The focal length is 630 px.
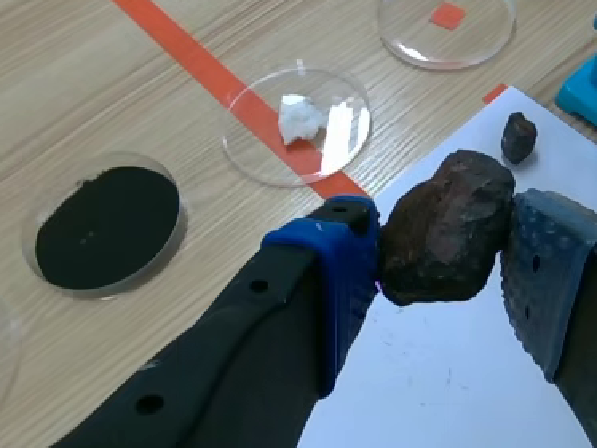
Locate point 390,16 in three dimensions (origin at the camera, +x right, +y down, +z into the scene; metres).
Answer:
(0.062, -0.141, 0.421)

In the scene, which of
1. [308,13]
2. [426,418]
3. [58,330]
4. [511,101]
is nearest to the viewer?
[426,418]

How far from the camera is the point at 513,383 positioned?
0.936ft

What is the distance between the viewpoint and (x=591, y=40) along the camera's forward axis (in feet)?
1.257

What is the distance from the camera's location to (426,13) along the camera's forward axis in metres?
0.417

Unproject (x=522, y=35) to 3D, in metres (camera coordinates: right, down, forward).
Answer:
(0.147, -0.124, 0.395)

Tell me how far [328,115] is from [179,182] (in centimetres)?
9.7

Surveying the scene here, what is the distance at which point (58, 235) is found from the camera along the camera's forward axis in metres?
0.370

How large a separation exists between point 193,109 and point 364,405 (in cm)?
21.6

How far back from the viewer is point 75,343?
0.338 m

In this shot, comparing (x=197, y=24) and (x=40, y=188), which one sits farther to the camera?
(x=197, y=24)

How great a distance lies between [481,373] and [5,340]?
0.243 meters

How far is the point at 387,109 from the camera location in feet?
1.251

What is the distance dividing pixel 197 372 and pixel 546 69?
14.11 inches

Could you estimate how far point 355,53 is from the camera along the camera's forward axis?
0.409 metres

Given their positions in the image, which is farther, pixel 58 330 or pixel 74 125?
pixel 74 125

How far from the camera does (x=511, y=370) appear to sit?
11.36 inches

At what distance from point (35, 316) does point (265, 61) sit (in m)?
0.205

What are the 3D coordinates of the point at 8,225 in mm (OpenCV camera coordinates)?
(-164, 1, 383)

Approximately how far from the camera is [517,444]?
0.272 m

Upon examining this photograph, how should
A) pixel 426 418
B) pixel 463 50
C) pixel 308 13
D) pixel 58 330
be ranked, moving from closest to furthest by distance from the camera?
pixel 426 418 < pixel 58 330 < pixel 463 50 < pixel 308 13

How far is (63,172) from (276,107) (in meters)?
0.133

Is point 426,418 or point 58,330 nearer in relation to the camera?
point 426,418
